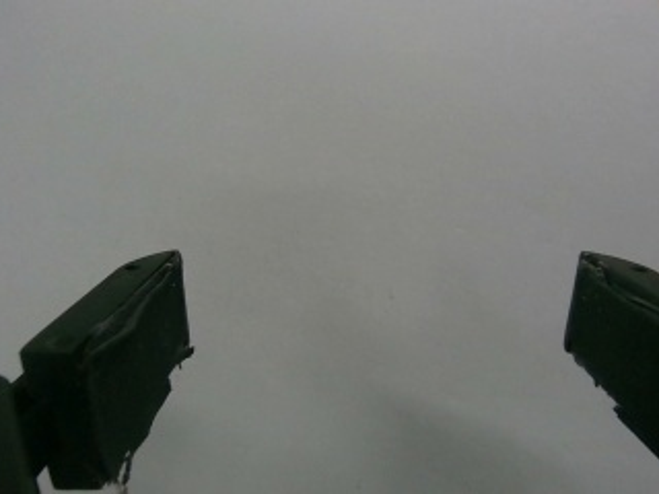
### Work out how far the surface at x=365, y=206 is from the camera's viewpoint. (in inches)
Approx. 7.1 in

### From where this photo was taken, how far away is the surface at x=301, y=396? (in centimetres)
Approx. 13.5 cm

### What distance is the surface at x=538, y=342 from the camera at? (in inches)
Approx. 6.0 in

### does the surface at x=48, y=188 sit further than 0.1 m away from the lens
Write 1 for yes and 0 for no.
1

